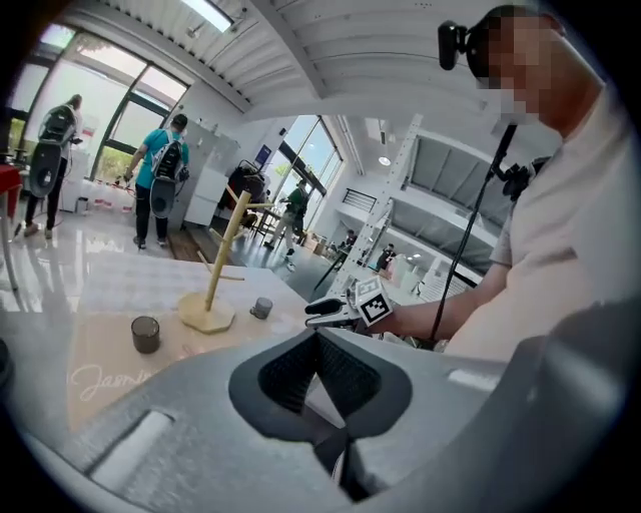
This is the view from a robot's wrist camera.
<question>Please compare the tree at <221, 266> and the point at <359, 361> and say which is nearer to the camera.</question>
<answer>the point at <359, 361></answer>
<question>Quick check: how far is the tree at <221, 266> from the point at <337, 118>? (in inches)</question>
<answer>229.4 in</answer>
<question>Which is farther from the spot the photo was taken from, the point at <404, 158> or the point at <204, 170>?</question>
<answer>the point at <204, 170></answer>
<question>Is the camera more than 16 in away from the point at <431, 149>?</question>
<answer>yes</answer>
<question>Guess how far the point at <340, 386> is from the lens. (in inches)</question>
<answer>3.0 in</answer>
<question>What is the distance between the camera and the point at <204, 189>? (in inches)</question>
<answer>87.4 in</answer>
